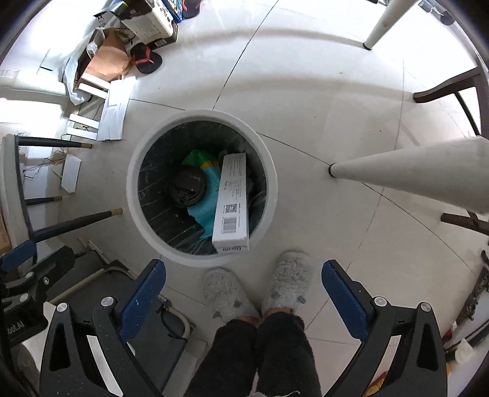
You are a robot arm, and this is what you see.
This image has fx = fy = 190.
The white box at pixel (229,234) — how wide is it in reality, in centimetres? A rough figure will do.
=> 5 cm
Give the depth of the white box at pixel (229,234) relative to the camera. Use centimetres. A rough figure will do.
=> 25 cm
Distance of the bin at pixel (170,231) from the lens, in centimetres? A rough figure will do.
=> 32 cm
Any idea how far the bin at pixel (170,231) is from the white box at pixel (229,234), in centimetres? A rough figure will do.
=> 14 cm
